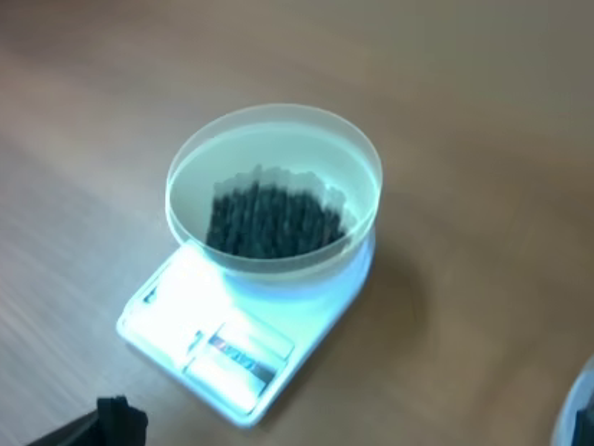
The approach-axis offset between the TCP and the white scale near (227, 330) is 9.8 inches.
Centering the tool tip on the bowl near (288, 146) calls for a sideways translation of 2.7 inches to the left.
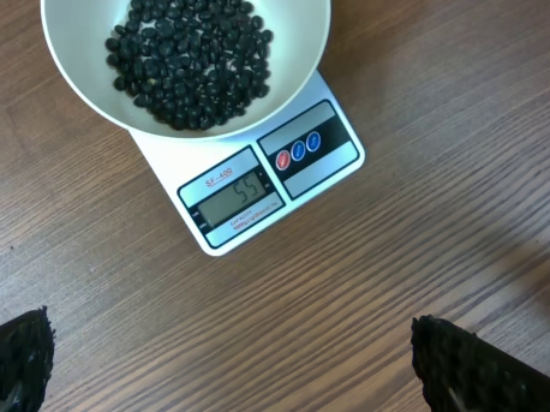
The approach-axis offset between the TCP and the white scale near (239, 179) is 8.2 inches.
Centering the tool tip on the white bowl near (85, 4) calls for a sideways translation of 4.0 inches to the left.
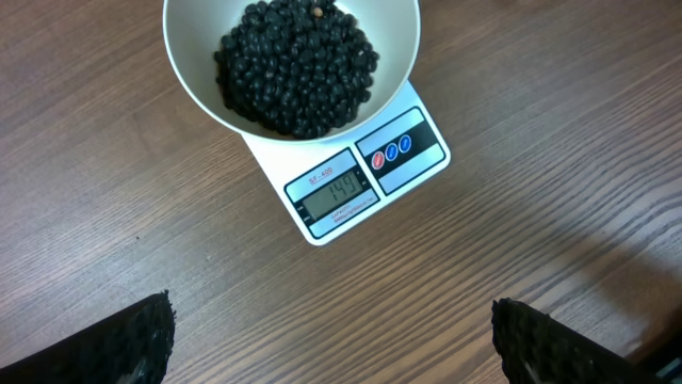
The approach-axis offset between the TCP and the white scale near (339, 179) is 8.2 inches.
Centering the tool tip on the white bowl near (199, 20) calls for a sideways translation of 4.1 inches to the left.
